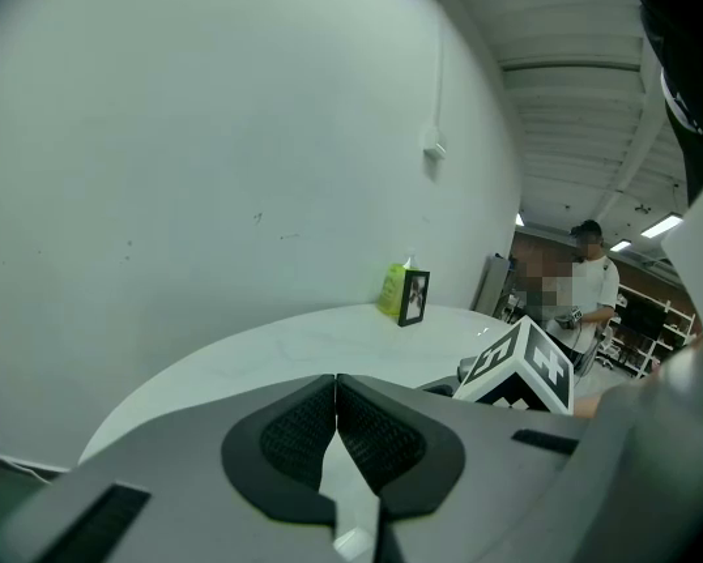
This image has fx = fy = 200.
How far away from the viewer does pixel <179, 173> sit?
9.8 in.
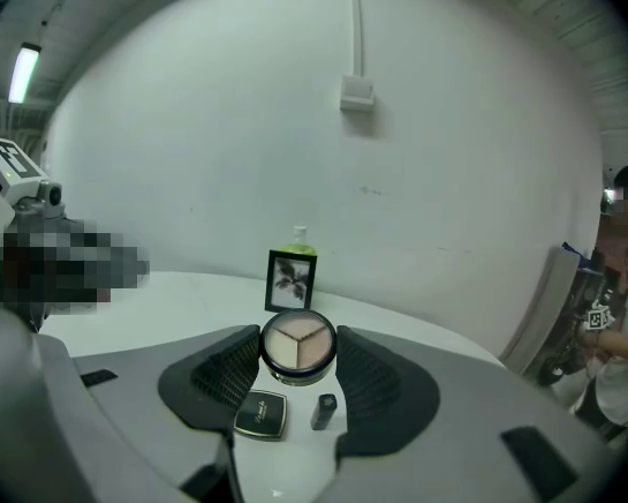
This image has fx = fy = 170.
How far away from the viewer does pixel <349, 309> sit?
18.8 in.
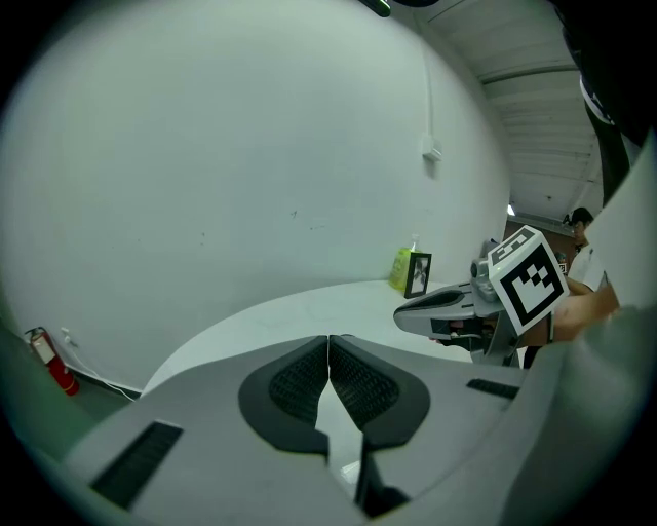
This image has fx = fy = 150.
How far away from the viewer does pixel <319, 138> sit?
14.9 in.
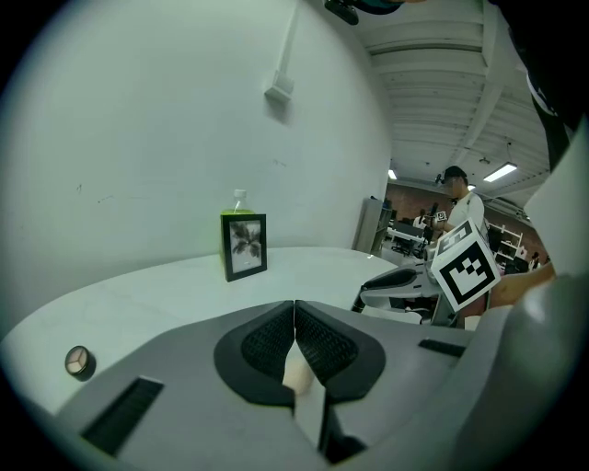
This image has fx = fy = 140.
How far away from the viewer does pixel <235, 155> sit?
14.4 in.
